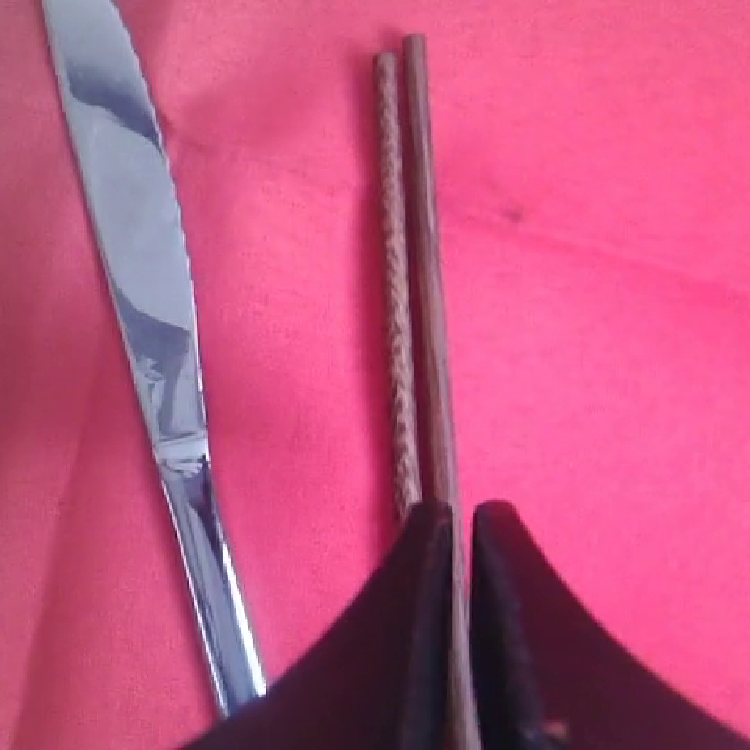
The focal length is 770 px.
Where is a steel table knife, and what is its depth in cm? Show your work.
Location: (128, 188)
Opposite edges: (129, 359), (197, 342)
Apparent span = √((197 - 129)² + (359 - 342)²) = 70 px
Real span ≈ 1.4 cm
Distance = focal length × real span / apparent span = 770 × 1.4 / 70 = 15.4 cm
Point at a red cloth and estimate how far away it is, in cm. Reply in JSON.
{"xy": [702, 207], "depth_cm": 16.3}
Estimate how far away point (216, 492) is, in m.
0.16
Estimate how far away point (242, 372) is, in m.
0.16
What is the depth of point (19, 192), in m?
0.15
